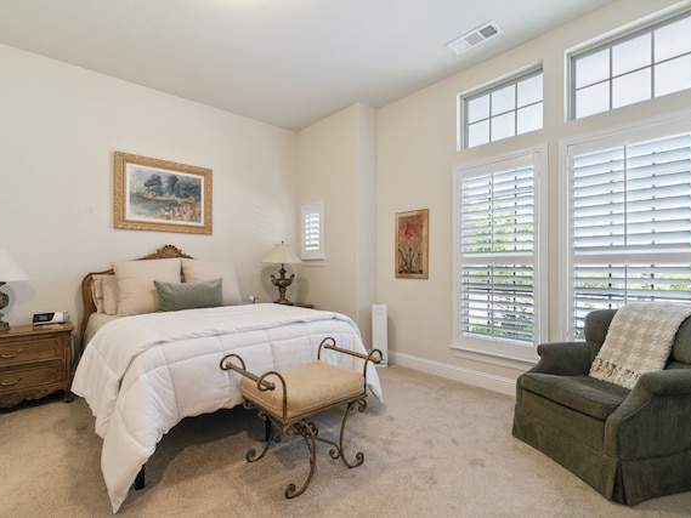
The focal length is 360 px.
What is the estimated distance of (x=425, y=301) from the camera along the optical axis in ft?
12.8

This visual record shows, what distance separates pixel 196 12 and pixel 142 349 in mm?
2454

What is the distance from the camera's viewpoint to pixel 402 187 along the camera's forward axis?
413 centimetres

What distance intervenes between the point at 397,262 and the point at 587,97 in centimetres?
223

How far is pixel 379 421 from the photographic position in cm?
263

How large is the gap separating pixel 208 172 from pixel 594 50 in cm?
386

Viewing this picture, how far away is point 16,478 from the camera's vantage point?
1858mm

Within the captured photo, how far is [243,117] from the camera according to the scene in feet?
15.0

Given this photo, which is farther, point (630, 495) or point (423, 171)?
point (423, 171)

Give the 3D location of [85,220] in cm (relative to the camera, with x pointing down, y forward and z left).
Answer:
(-38, 338, 252)

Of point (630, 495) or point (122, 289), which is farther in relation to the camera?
point (122, 289)

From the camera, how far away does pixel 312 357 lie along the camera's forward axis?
2.57 m

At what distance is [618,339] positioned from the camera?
2.31 m

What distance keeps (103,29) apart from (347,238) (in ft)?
9.70

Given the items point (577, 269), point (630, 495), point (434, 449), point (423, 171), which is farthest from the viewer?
point (423, 171)

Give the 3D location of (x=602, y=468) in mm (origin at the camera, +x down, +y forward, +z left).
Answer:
(1046, 1849, -1276)

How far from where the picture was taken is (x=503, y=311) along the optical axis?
3.29m

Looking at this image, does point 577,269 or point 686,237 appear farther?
point 577,269

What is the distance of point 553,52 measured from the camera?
119 inches

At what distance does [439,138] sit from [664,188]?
1919 millimetres

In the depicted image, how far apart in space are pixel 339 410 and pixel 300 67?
3139mm

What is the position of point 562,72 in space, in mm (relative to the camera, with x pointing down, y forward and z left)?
(-1499, 2967, -1736)

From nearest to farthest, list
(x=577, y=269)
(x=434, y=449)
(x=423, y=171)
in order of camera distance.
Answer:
1. (x=434, y=449)
2. (x=577, y=269)
3. (x=423, y=171)
